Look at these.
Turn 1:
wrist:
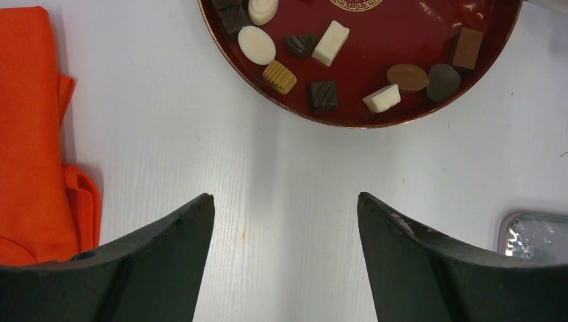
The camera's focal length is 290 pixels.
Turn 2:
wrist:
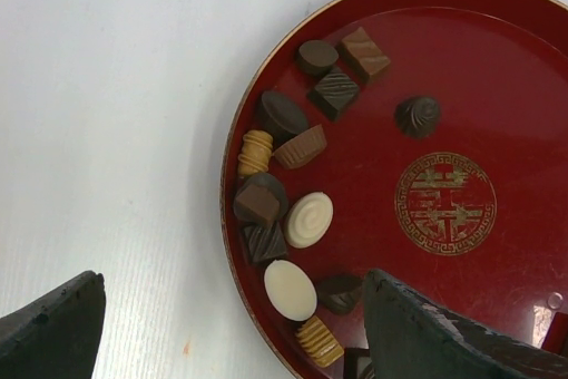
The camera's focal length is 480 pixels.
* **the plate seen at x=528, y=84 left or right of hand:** right
